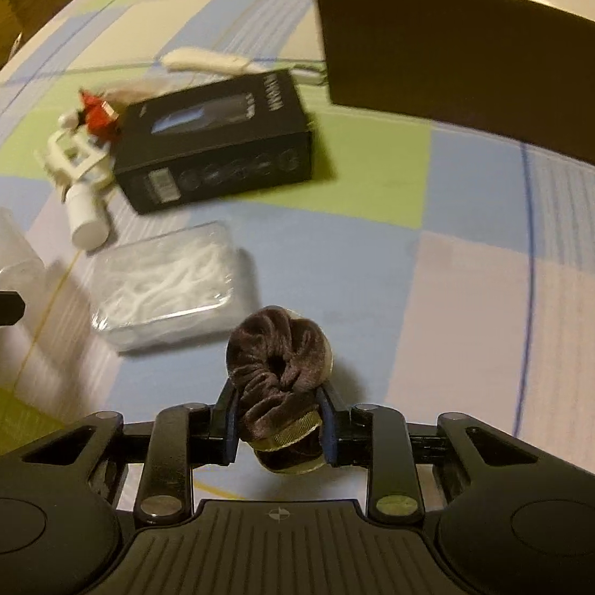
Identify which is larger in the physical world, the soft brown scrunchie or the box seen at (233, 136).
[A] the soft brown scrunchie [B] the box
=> [B] the box
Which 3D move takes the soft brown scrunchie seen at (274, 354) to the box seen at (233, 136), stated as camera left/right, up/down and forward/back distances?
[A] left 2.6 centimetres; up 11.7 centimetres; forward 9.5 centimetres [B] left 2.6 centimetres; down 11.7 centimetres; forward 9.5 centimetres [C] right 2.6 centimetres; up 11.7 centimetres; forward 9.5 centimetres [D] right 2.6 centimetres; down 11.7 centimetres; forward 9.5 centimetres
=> [A] left 2.6 centimetres; up 11.7 centimetres; forward 9.5 centimetres
